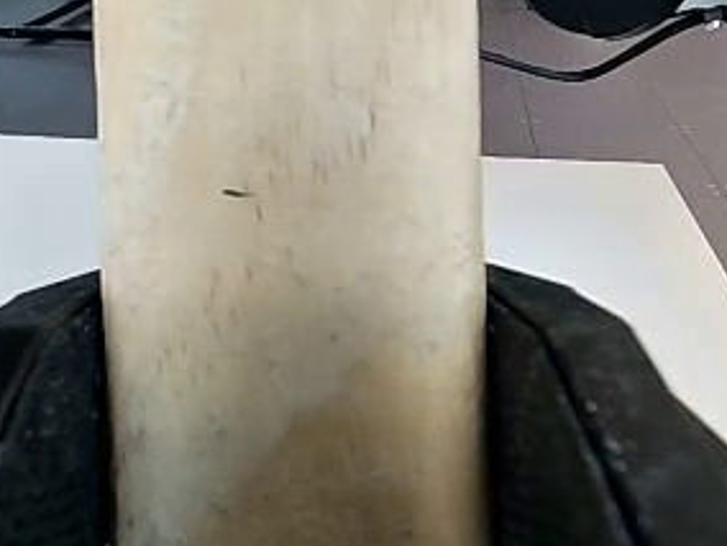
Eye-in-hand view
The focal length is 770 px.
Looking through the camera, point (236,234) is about 7.5 centimeters away.
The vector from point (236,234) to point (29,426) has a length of 2.6 centimeters.
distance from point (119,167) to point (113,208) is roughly 0.4 centimeters
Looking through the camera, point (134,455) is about 7.7 centimeters away.
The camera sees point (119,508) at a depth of 7.8 centimeters.
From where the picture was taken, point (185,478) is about 7.7 centimeters away.
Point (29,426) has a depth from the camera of 6.3 centimeters.
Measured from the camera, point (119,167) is 7.4 centimeters away.
